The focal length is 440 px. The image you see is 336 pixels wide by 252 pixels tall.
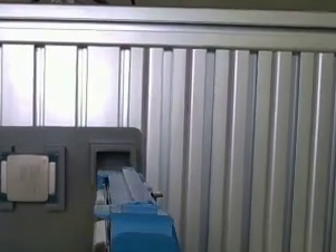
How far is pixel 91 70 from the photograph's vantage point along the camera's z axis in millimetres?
403

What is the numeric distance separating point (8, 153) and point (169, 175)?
0.15 meters

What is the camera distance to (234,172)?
0.43 metres

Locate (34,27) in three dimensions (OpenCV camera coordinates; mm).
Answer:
(-122, -91, 398)

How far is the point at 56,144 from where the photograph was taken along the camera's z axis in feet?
1.28

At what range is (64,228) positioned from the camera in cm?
39.4

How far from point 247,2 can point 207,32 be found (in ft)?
2.88

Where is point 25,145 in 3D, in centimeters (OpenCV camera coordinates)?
(-12.8, 1.7, 38.4)

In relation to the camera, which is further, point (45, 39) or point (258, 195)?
point (258, 195)

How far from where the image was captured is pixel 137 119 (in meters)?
0.41

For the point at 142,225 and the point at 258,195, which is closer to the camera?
the point at 142,225

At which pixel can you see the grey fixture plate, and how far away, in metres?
(30, 226), 0.389 metres

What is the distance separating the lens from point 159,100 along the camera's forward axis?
413 mm

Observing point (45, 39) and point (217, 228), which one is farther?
point (217, 228)

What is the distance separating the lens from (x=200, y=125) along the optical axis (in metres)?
0.42

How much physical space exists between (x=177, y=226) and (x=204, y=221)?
0.090ft

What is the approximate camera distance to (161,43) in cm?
41.3

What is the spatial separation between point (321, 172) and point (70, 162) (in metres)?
0.24
